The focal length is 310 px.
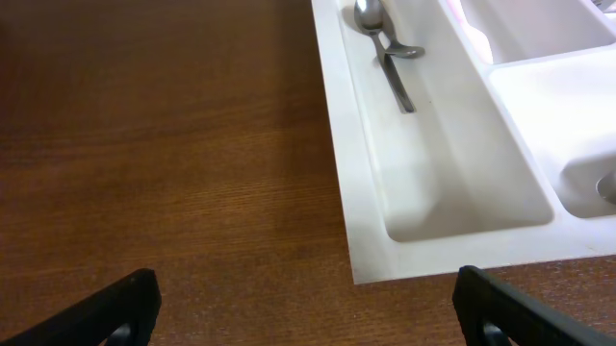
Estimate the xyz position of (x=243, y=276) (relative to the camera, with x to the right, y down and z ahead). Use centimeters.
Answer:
(-4.0, 6.3, 19.0)

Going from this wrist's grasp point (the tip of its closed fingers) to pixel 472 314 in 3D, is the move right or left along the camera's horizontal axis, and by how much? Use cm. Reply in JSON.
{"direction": "right", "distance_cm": 4.6}

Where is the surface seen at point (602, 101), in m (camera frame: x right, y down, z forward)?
(0.183, -0.046, 0.194)

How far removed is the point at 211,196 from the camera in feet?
0.736

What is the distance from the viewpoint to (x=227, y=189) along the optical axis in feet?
0.738

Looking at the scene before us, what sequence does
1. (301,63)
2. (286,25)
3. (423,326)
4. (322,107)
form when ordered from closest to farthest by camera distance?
(423,326) < (322,107) < (301,63) < (286,25)

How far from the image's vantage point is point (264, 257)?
19.5 centimetres

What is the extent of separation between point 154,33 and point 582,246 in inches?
16.27

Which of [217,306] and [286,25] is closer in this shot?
[217,306]

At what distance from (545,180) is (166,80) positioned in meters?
0.312

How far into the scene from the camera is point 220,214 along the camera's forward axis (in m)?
0.215

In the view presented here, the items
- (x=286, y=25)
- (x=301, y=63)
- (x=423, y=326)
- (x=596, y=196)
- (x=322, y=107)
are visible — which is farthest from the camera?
(x=286, y=25)

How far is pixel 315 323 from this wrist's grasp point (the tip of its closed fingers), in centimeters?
9.0

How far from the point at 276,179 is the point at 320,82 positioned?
0.099m

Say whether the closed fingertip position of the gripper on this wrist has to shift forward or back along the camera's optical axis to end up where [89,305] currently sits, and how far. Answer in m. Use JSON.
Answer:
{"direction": "back", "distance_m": 0.026}

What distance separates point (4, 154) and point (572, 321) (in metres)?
0.403

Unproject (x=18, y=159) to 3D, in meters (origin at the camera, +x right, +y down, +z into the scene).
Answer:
(-0.261, -0.013, 0.278)

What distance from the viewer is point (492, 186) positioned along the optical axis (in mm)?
183

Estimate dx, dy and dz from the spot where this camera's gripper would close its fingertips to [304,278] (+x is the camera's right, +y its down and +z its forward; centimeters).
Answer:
(-0.2, 2.8, 8.9)

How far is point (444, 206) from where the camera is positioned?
0.633 ft

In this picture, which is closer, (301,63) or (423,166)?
(423,166)

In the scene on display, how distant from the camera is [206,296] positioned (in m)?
0.187

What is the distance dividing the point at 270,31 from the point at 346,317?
0.275 metres

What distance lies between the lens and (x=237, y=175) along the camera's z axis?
0.230m

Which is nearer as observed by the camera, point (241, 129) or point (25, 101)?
point (241, 129)

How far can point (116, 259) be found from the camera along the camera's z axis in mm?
210

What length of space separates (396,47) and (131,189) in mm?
246
